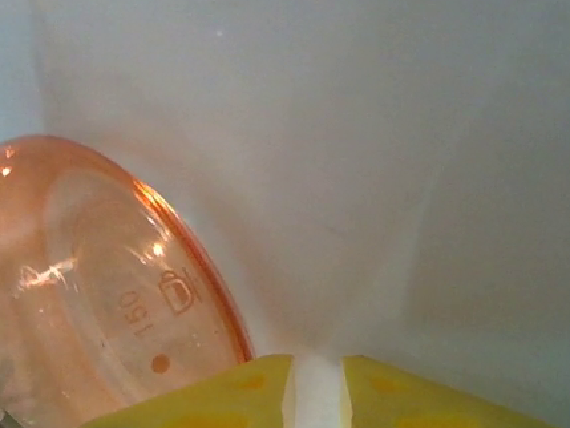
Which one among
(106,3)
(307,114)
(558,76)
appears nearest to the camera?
(558,76)

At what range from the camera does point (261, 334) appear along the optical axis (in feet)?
0.360

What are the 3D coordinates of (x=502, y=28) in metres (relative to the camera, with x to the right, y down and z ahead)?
(0.025, -0.022, 0.059)

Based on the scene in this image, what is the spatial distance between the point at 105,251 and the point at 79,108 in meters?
0.034

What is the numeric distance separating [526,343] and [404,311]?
0.019 metres

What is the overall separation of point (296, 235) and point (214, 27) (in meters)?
0.038

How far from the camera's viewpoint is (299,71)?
0.079m

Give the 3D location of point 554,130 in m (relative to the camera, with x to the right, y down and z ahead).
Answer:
(0.032, -0.010, 0.059)

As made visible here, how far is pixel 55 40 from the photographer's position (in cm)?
12.0

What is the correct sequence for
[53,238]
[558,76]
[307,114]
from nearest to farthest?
[558,76] → [307,114] → [53,238]

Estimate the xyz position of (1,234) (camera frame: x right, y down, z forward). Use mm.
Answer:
(-68, 5, 130)

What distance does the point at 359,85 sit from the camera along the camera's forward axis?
0.241 feet

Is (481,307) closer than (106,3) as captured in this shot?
Yes

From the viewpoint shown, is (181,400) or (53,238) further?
(53,238)

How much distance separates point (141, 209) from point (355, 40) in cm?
6.5

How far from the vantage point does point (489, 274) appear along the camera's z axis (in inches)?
2.81

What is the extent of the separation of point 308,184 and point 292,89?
0.016 m

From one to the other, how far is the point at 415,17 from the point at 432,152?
1.8 cm

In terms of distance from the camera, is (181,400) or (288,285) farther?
(288,285)

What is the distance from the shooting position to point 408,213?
7.6 cm

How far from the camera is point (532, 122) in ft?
0.198

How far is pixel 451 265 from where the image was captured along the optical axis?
0.075 meters

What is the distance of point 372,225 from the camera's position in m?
0.081
